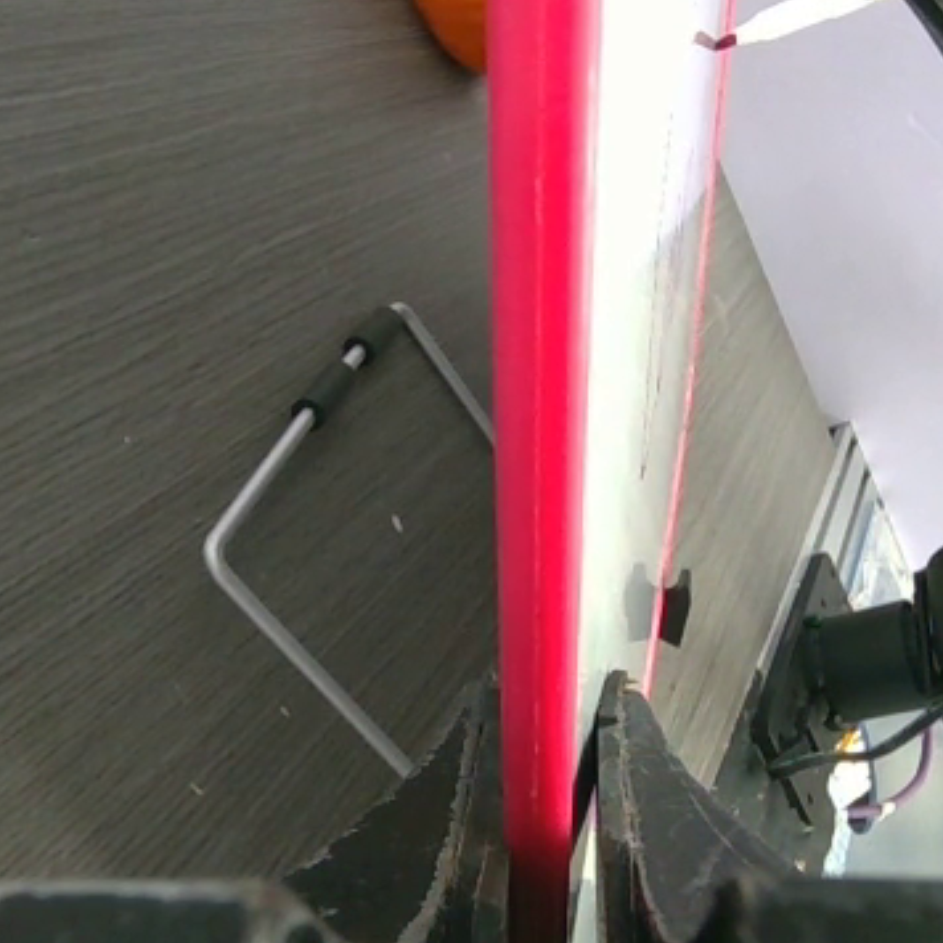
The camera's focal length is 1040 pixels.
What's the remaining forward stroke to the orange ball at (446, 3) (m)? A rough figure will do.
About 0.35 m
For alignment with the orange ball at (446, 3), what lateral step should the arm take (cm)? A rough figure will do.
Left 4 cm
